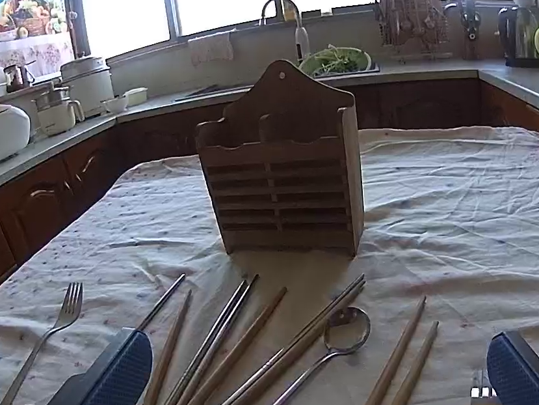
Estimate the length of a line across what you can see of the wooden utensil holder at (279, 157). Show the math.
Real size ≈ 19.1 cm
Edges: (272, 63), (285, 248)
Apparent size = √((285 - 272)² + (248 - 63)²) = 185 px
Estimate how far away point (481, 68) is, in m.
1.274
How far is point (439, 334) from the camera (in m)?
0.270
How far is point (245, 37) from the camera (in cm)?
181.4
